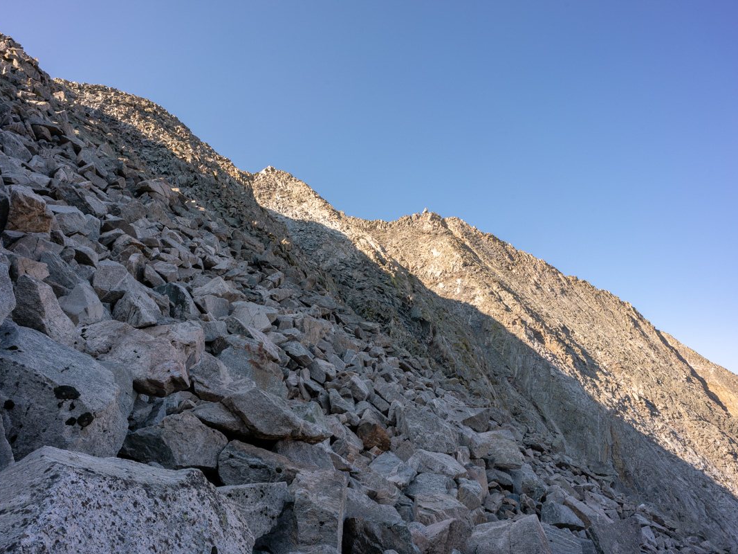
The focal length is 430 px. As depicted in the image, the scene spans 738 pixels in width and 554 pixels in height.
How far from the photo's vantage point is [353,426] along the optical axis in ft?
19.4

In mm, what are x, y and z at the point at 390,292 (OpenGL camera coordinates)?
(835, -614, -17035)

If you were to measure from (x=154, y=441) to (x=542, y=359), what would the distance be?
78.0 feet

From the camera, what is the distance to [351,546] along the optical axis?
10.8 feet

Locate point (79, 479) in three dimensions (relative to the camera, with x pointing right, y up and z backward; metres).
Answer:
(-1.17, -0.82, -1.72)

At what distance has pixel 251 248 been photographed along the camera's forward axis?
36.8ft

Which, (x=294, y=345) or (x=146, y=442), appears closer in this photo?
(x=146, y=442)

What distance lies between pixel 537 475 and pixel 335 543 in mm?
7005

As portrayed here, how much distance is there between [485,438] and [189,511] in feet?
23.2

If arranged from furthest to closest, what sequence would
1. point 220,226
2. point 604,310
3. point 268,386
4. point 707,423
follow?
point 604,310 > point 707,423 > point 220,226 > point 268,386

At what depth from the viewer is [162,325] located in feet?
14.5

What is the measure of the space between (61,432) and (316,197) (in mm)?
25185

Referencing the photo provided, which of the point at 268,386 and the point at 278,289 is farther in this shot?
the point at 278,289

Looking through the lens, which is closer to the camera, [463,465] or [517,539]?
[517,539]

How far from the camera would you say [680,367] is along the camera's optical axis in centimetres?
3812

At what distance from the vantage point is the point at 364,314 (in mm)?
14593

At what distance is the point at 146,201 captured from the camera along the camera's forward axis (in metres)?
8.97

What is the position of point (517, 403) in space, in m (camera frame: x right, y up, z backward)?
(6.28, -5.34, -18.36)

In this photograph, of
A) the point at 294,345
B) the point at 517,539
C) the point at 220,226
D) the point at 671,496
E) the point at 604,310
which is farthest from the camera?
the point at 604,310

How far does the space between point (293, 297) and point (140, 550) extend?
331 inches

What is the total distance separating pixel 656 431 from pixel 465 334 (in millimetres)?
14096

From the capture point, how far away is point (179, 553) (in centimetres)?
187

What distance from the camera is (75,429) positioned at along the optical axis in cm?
254
